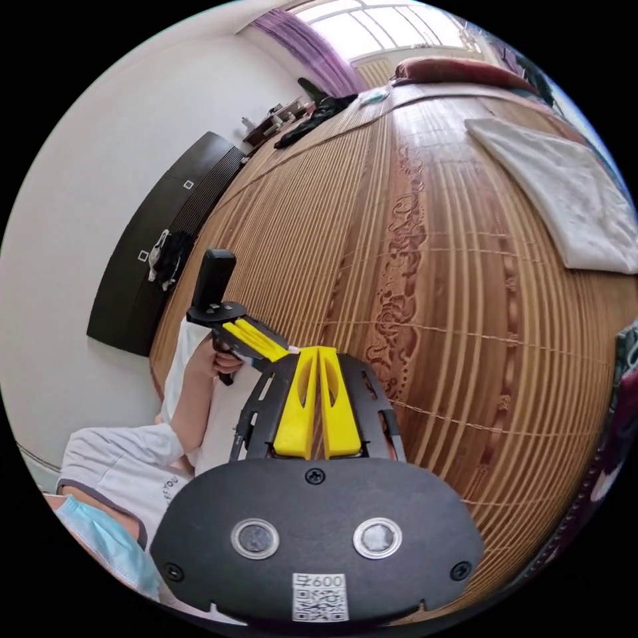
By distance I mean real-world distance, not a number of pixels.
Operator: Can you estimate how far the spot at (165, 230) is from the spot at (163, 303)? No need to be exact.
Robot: about 656 mm
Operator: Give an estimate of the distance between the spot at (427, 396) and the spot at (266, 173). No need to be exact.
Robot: about 1053 mm
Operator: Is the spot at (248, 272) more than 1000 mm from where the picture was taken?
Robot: no
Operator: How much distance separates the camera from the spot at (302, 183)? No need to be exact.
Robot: about 442 mm
